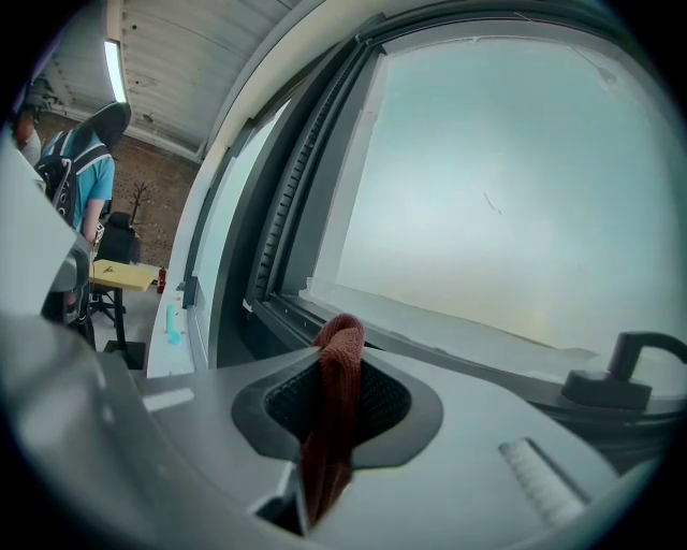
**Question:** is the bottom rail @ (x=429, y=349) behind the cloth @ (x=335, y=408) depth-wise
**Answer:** Yes

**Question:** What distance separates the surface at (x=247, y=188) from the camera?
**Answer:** 0.230 m

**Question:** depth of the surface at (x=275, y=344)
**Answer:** 0.179 m

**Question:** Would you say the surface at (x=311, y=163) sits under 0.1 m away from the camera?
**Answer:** No

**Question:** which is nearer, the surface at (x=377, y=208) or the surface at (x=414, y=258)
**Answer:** The surface at (x=414, y=258)

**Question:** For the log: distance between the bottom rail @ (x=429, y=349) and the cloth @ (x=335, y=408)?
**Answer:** 0.111 m

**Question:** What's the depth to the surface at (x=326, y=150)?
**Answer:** 0.230 m

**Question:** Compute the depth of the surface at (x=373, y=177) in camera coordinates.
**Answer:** 0.226 m

